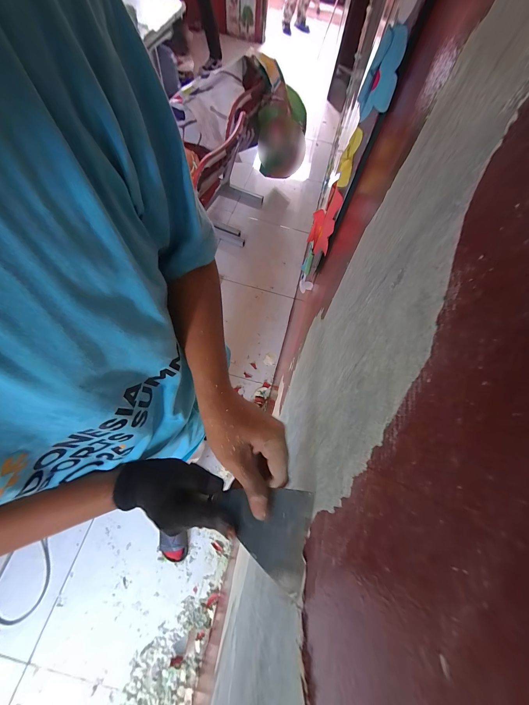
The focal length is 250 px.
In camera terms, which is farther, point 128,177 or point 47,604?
point 47,604

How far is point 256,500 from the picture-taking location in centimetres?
23.3

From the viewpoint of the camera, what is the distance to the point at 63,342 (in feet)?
0.503

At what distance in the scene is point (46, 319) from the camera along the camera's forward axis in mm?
140

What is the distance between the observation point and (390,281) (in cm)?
17.8

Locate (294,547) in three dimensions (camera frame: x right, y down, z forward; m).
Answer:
(0.024, 0.157, 0.202)

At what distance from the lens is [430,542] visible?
8.5 centimetres

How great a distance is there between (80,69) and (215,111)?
145.5 cm

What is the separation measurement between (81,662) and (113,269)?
1510 millimetres

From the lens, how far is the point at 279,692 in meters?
0.177

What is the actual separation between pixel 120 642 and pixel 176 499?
122.4 cm

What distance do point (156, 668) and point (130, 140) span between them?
4.998 feet

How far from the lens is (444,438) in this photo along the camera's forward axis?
92 millimetres

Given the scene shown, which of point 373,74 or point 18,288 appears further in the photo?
point 373,74

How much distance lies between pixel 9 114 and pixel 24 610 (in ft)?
5.239

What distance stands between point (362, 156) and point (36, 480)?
0.624 meters

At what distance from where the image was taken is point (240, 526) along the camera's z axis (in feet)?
0.809

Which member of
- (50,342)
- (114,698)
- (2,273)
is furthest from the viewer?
(114,698)

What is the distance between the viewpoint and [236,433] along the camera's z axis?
0.782 ft

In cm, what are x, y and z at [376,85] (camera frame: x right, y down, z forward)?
(15.3, -36.5, 34.5)

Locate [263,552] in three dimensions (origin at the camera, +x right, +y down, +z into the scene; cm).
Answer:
(-0.1, 17.3, 21.8)

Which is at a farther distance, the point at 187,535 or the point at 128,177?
the point at 187,535

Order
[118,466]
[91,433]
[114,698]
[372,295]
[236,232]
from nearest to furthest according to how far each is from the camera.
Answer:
[372,295], [91,433], [118,466], [114,698], [236,232]
